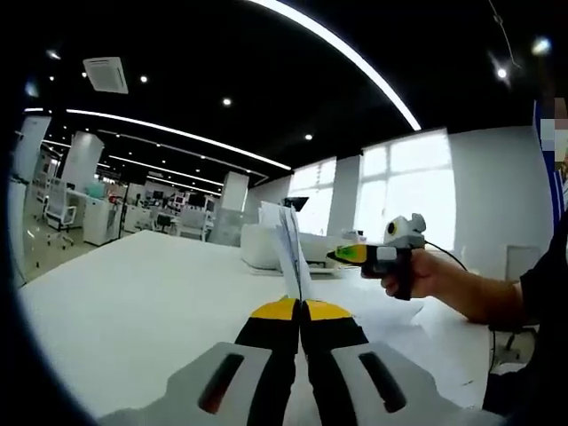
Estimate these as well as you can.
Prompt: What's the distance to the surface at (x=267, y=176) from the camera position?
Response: ~6.01 metres

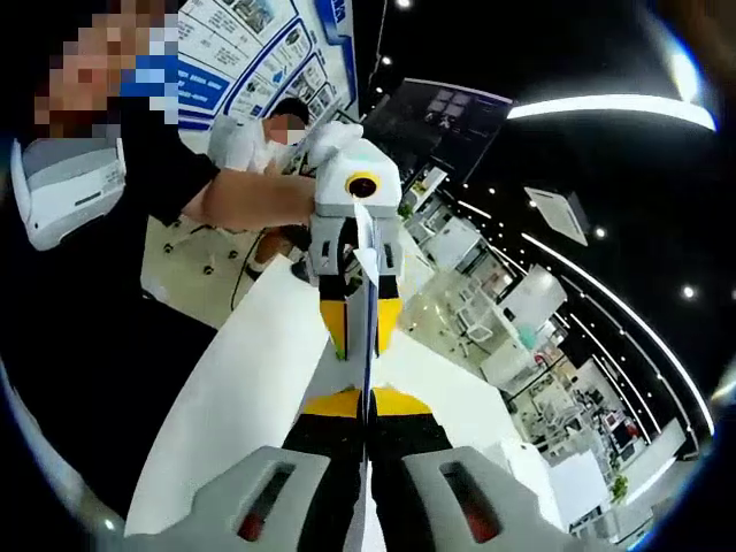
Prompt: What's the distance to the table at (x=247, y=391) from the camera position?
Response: ~0.32 metres

